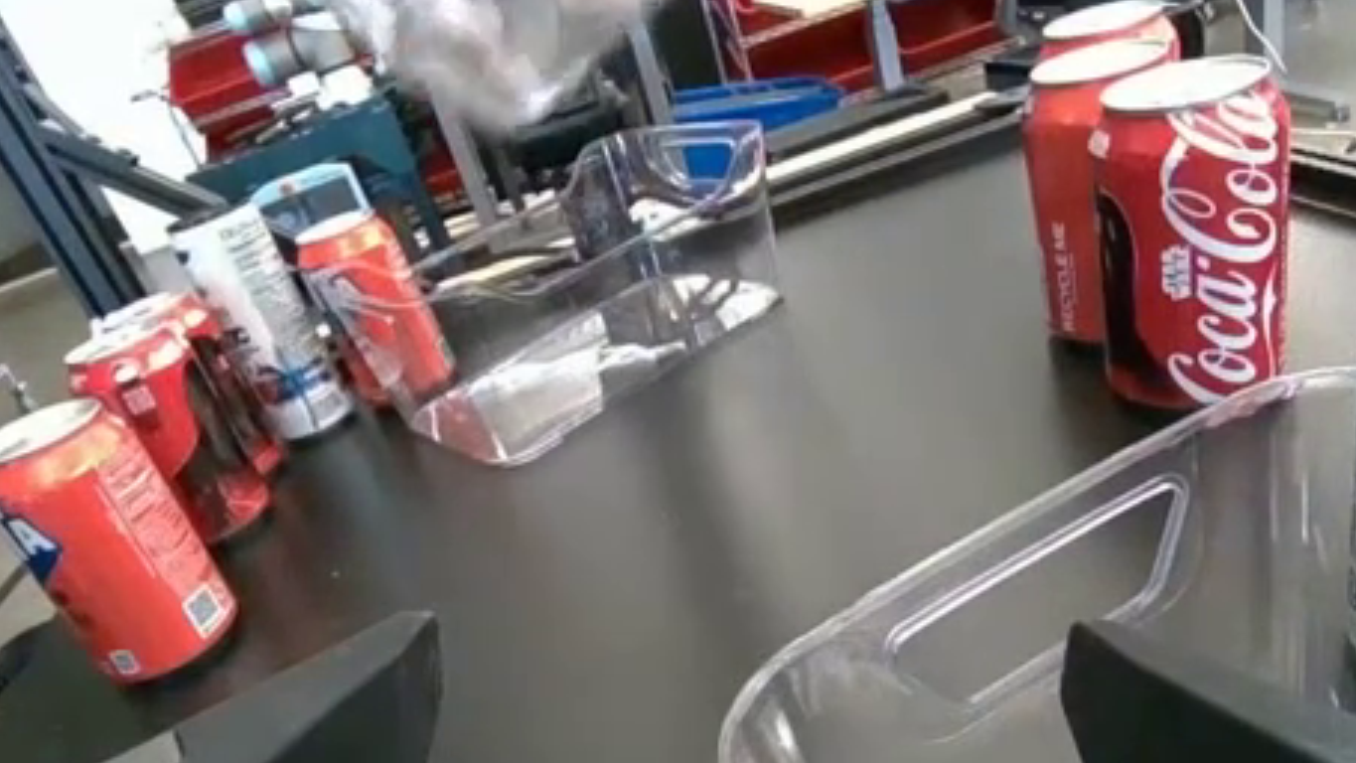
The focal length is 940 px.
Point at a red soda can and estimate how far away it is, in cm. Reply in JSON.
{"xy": [1071, 78], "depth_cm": 38.5}
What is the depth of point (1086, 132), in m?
0.385
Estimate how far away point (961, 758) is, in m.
0.266
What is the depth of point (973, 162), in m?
0.737
